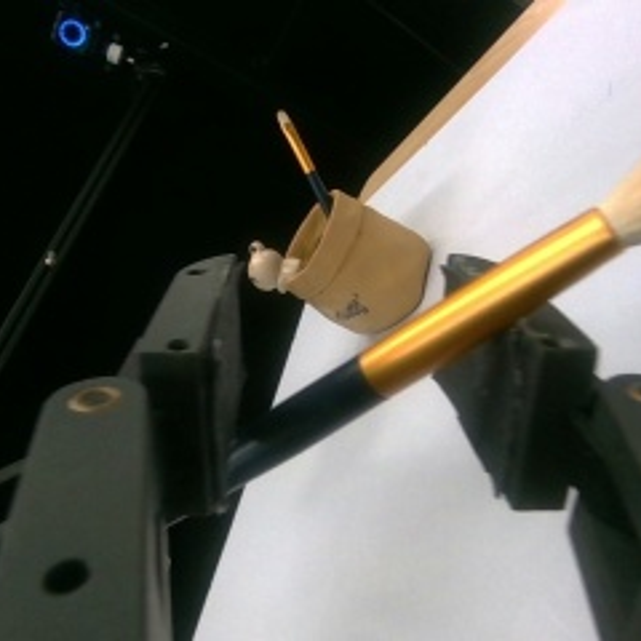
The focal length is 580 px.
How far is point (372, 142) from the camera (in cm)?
136.7
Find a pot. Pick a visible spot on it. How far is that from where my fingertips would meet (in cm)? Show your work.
Where the fingertips would meet: pixel (347, 354), depth: about 11.2 cm
Pot: pixel (364, 263), depth: about 35.7 cm
Ahead = object depth - fingertip depth = 35.7 - 11.2 = 24.5 cm
Right of the fingertips: about 3.0 cm
Down from the fingertips: about -4.2 cm
Distance = sqrt(ahead^2 + right^2 + down^2) = sqrt(24.5^2 + 3.0^2 + (-4.2)^2) = 25.0 cm
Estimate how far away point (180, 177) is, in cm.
126.2
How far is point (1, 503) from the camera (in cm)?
7.4
